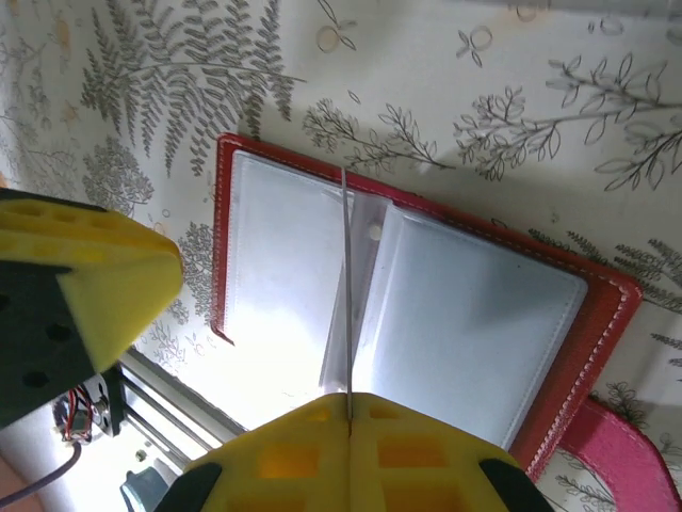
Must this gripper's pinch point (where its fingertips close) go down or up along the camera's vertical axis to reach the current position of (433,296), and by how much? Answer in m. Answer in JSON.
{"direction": "up", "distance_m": 0.022}

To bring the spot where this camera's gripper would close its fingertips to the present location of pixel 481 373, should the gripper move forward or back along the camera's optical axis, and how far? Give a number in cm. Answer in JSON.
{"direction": "forward", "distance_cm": 4.1}

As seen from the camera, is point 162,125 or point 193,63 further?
point 162,125

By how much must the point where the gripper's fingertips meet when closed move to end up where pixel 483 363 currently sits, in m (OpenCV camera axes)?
(0.043, -0.001, 0.039)

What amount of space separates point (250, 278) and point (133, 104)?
0.369ft

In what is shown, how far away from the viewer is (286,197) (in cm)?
16.0

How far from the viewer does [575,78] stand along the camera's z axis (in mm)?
105

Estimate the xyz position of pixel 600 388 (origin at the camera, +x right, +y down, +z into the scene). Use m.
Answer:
(0.076, 0.040, 0.123)

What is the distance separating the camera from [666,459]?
0.118 metres

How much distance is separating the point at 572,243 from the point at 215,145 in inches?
5.80

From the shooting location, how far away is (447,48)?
120 millimetres

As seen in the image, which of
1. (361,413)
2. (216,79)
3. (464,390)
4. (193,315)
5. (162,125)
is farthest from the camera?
(193,315)

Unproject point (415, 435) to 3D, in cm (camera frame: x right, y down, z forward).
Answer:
(1.2, 3.1, 7.1)

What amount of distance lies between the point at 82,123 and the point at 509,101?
24.1 cm

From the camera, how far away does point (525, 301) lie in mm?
120

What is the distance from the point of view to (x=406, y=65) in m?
0.128

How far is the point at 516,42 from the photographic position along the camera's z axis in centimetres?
11.0

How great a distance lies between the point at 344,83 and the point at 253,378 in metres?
0.154

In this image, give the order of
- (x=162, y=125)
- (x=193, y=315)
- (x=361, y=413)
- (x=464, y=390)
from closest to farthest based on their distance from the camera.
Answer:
(x=361, y=413)
(x=464, y=390)
(x=162, y=125)
(x=193, y=315)

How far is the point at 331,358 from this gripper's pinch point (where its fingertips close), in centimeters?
7.8

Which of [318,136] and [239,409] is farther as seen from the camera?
[239,409]

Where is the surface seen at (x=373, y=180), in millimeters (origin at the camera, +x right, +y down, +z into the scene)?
(10, -26, 145)

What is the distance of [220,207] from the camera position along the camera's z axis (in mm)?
185

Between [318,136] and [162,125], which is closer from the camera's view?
[318,136]

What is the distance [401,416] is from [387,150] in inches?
3.54

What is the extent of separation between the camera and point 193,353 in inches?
9.75

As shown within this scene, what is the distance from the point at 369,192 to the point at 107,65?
167 millimetres
